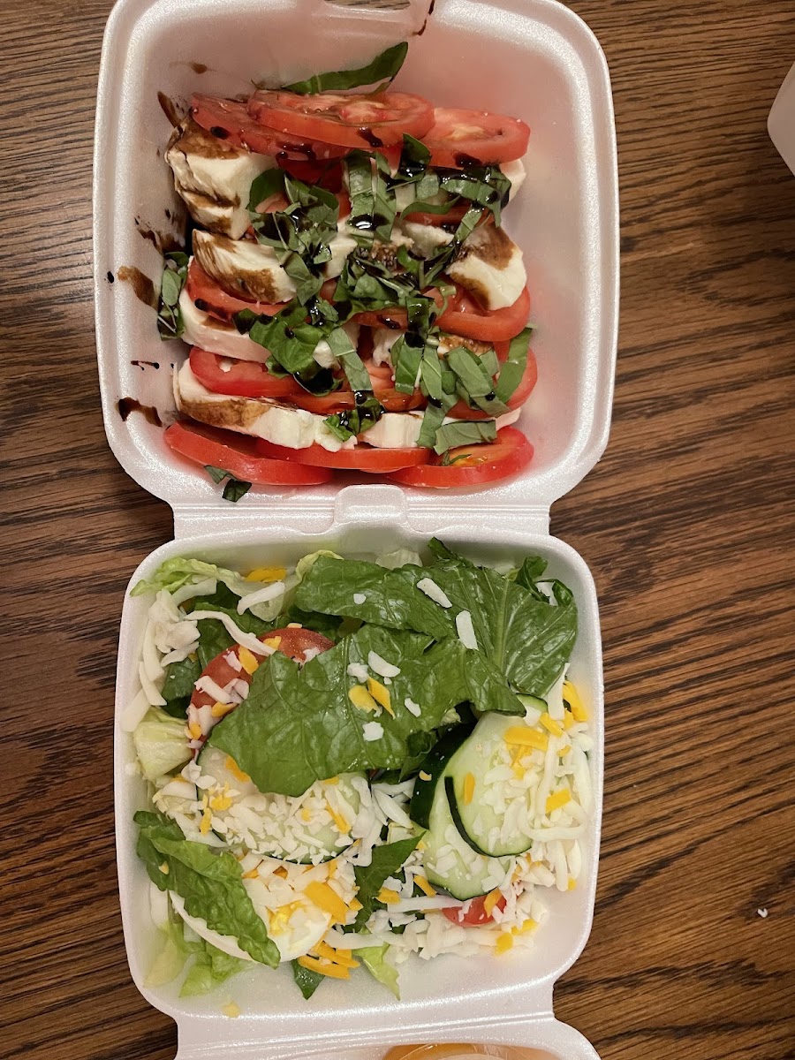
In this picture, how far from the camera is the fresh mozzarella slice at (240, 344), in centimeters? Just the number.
37.0
